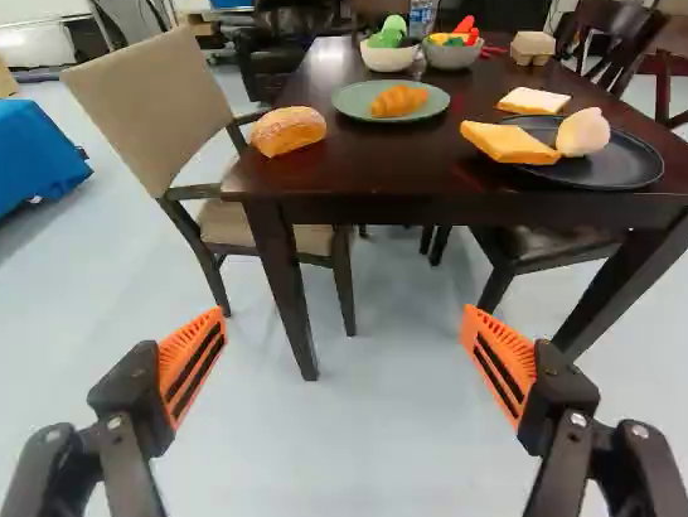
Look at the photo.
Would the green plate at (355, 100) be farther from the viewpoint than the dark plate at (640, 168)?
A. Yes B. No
A
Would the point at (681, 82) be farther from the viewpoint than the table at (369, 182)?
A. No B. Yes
B
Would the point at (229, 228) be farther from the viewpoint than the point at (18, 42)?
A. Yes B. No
B
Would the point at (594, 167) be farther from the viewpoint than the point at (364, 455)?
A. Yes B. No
B
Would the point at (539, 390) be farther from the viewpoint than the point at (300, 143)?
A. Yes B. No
B
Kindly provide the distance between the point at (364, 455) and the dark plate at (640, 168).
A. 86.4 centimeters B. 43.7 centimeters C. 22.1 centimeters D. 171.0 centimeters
A
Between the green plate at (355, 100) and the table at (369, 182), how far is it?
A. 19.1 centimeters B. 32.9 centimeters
B
